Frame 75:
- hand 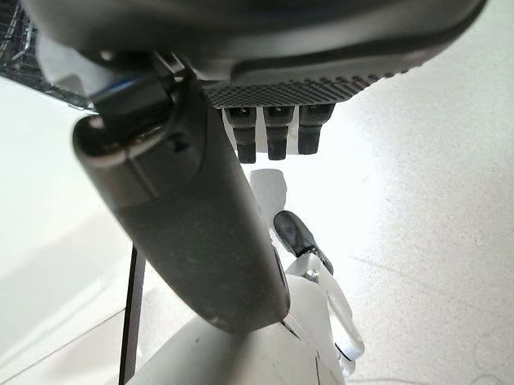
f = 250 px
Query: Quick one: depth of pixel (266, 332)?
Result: 0.119 metres
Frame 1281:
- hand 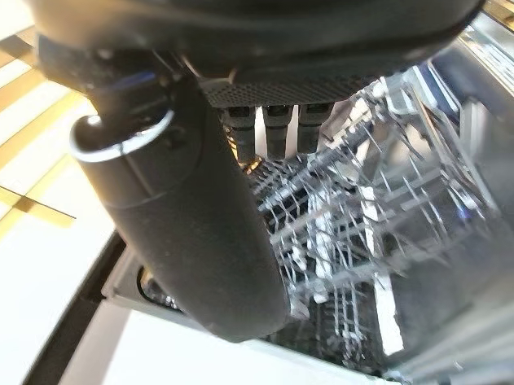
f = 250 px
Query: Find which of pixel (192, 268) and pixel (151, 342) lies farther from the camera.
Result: pixel (151, 342)
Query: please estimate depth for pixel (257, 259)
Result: 0.074 metres
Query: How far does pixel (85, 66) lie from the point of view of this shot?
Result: 0.047 metres
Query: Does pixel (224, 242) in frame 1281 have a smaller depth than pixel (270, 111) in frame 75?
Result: yep
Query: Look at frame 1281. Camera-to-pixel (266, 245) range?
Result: 0.079 metres
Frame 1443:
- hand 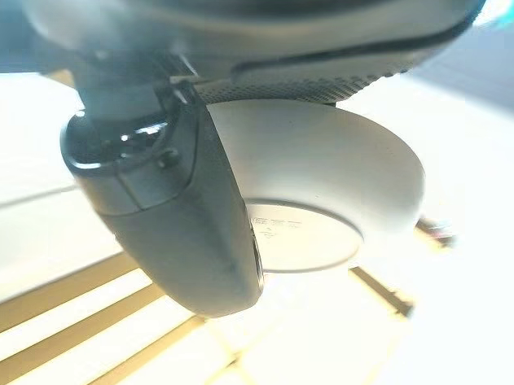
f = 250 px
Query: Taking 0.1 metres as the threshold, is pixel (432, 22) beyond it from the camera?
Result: nope
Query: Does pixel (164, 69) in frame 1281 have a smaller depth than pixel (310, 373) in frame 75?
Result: yep
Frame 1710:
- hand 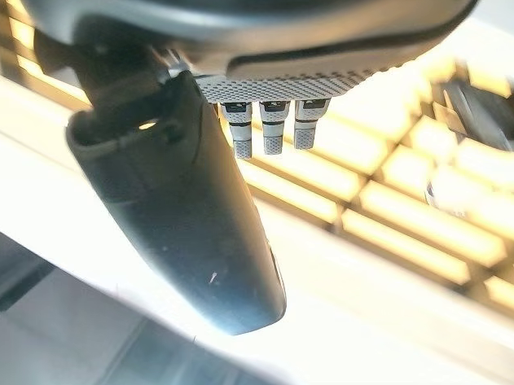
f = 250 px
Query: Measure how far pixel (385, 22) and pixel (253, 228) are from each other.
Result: 0.054 metres
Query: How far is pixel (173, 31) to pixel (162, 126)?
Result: 0.016 metres
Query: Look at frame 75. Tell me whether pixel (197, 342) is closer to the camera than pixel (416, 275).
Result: yep
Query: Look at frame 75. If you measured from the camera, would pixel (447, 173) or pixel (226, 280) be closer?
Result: pixel (226, 280)
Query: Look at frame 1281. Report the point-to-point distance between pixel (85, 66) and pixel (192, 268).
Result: 0.051 metres
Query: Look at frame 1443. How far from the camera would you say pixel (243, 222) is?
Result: 0.115 metres
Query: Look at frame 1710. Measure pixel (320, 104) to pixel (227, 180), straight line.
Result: 0.088 metres
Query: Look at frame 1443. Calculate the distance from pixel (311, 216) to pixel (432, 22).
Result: 0.095 metres
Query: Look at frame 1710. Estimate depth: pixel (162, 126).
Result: 0.049 metres
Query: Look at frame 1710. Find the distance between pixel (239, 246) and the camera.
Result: 0.067 metres
